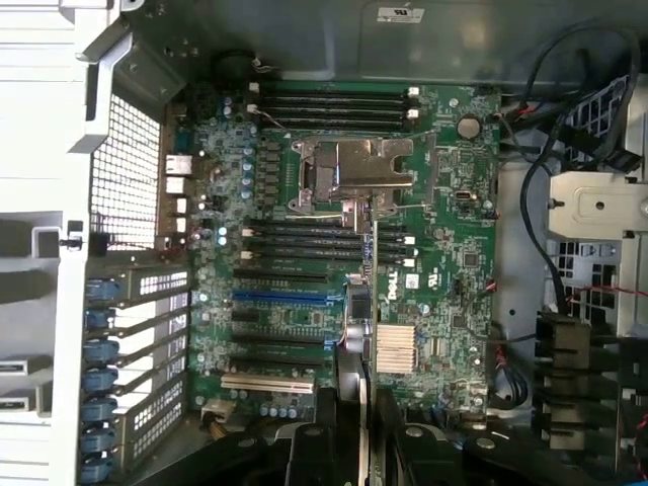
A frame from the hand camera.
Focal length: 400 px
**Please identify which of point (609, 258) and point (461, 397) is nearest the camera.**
Should be point (609, 258).

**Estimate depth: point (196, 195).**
0.380 m or so.

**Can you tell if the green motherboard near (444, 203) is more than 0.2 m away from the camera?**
yes

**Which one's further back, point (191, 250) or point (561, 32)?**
It's point (191, 250).

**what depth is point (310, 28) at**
I'd say 0.294 m.

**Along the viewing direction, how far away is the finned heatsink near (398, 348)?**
The finned heatsink near (398, 348) sits about 0.366 m away.

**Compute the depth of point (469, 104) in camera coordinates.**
About 0.369 m.

